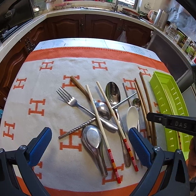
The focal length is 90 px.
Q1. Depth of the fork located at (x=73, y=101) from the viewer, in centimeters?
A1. Its depth is about 21.1 cm.

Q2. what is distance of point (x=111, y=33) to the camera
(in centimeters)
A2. 77.2 cm from the camera.

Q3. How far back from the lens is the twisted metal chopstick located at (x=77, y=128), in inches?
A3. Approximately 7.1 in.

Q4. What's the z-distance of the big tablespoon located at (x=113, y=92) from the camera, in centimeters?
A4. Around 21.8 cm.

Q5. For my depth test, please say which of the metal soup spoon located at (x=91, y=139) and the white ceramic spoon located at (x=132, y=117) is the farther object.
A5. The white ceramic spoon is the more distant one.

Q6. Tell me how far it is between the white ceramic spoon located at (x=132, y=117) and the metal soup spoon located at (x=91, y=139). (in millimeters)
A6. Somewhere around 103 mm.

